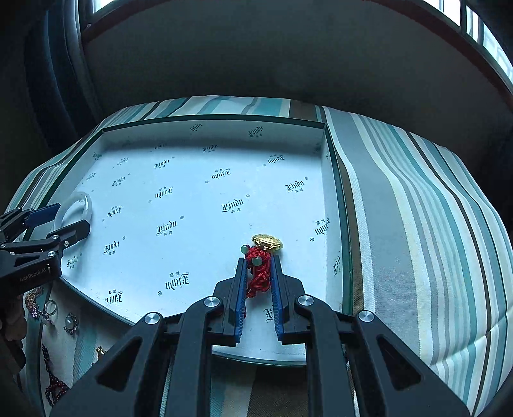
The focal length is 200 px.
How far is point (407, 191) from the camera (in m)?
0.18
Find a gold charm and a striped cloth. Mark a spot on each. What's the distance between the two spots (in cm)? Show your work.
Gold charm: at (267, 241), depth ≈ 13.4 cm
Striped cloth: at (417, 208), depth ≈ 16.4 cm
Gap in the image plane ≈ 17.1 cm
Depth gap = 16.4 − 13.4 = 3.0 cm
Distance = √(gap in the image plane² + depth gap²) = √(17.1² + 3.0²) = 17.4 cm
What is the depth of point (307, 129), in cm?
19.2
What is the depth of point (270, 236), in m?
0.14
